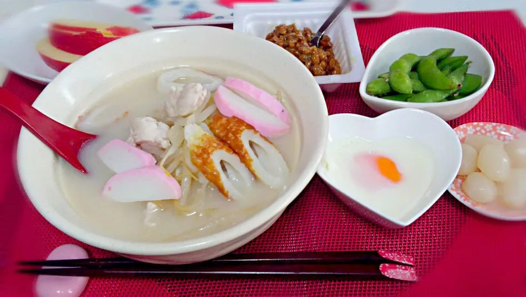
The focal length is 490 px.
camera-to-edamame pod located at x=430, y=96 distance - 37 cm
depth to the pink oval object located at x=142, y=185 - 30 cm
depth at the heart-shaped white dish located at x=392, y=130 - 36 cm
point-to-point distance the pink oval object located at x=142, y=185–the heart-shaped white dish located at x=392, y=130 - 18 cm
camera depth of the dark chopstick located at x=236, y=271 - 30 cm
